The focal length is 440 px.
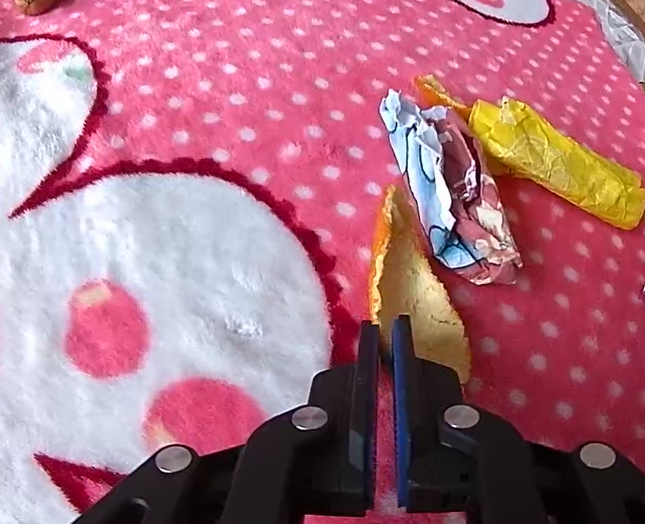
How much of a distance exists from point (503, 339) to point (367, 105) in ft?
0.393

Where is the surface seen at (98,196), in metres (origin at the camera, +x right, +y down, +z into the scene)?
(-0.084, -0.022, 0.147)

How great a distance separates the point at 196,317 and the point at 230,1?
0.615 ft

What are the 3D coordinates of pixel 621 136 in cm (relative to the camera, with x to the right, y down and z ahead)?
(18.5, -7.6, 22.1)

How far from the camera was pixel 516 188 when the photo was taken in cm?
18.3

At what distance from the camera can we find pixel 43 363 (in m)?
0.115

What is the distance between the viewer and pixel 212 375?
0.408 ft

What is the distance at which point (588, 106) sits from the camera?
9.09 inches

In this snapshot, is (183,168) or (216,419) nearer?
(216,419)

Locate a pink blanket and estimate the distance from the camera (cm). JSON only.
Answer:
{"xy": [211, 119], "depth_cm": 17.4}

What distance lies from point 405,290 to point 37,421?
126mm

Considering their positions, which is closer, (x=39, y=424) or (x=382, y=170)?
(x=39, y=424)

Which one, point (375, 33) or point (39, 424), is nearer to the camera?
point (39, 424)

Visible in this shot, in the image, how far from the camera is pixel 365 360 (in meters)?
0.101

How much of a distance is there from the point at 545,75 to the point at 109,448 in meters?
0.298

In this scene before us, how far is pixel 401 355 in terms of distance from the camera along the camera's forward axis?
104mm

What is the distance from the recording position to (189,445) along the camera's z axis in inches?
4.44

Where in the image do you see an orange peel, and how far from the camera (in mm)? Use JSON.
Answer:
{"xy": [416, 289], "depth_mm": 142}

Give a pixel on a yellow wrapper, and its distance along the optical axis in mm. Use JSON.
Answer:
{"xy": [561, 160], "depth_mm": 160}

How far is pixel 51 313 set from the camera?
12.4 cm
